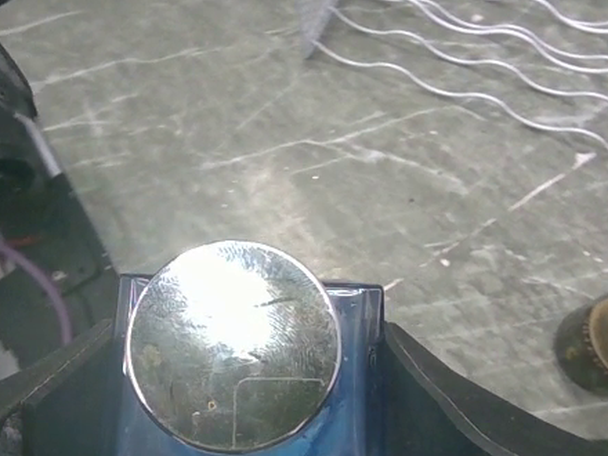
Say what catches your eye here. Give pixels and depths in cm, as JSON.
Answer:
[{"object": "cap", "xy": [232, 340], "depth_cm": 9.3}]

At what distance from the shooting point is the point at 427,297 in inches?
20.95

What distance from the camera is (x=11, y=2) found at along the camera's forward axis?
66.8 cm

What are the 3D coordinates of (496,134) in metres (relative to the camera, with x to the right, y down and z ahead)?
(0.180, -0.087, 0.578)

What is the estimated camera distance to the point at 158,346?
0.307 feet

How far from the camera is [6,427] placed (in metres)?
0.079

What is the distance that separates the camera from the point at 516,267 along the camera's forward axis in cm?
53.6

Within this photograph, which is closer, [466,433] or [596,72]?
[466,433]

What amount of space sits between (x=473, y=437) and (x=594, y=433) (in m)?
0.485

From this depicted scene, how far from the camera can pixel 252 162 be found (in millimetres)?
585

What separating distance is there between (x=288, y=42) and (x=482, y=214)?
10.37 inches

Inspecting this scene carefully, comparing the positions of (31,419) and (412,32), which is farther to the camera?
(412,32)

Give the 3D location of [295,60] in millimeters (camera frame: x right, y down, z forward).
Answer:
(-10, -171, 619)

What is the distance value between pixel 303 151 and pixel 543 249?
0.774 ft

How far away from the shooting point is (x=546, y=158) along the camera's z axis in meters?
0.567

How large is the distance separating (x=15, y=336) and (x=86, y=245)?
0.348 ft

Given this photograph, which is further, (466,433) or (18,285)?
(18,285)

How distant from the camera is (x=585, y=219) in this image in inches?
21.51
